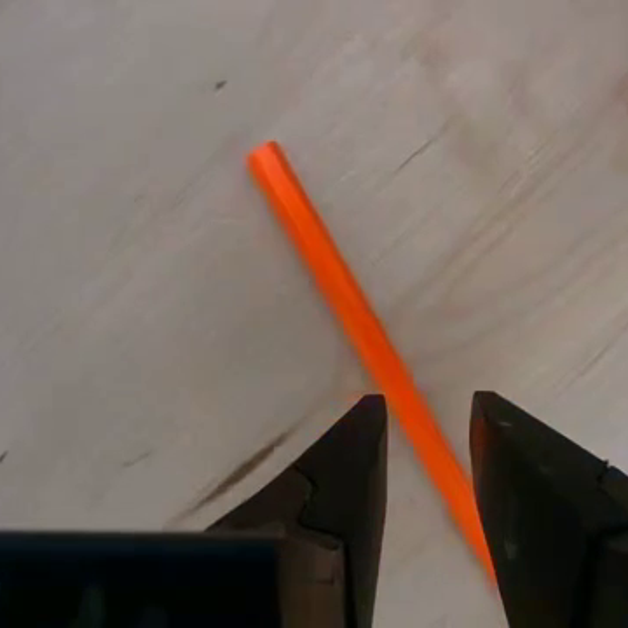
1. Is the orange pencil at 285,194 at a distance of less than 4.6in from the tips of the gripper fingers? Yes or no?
Yes.
